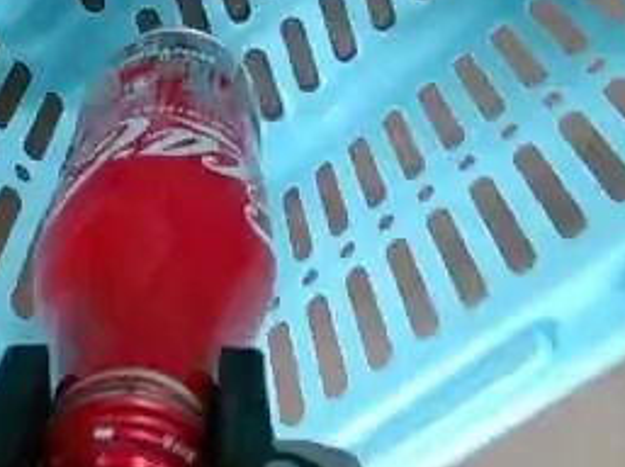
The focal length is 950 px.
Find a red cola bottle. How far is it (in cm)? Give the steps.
Location: (151, 263)
Endpoints: (43, 315), (262, 321)
Apparent span = √((262 − 43)² + (321 − 315)²) = 219 px
Actual span ≈ 4.2 cm
Depth = focal length × actual span ÷ apparent span = 950 × 4.2 ÷ 219 = 18.2 cm
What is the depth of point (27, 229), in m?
0.336
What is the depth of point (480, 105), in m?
0.360
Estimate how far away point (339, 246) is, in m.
0.365
